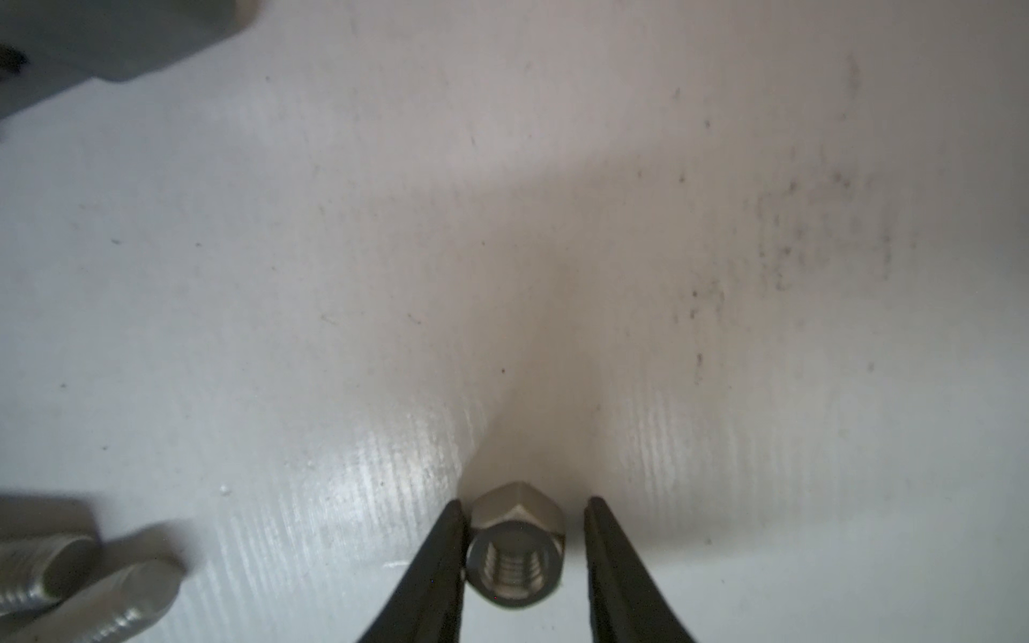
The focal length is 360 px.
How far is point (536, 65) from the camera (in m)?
0.080
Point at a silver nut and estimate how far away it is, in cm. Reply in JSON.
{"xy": [516, 550], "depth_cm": 9.0}
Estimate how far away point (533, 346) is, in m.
0.090
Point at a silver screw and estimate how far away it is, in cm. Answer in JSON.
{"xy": [126, 601], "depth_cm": 8.5}
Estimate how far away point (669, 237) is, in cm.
8.7
